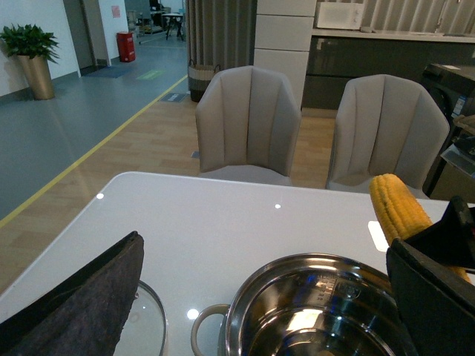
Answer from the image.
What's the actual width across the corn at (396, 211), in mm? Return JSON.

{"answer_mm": 38}

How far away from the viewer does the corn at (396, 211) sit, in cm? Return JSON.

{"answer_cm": 27.6}

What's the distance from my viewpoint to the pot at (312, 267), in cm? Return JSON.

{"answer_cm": 37.9}

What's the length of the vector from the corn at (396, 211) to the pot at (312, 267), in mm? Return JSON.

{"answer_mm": 142}

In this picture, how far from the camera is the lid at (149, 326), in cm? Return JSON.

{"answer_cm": 44.9}

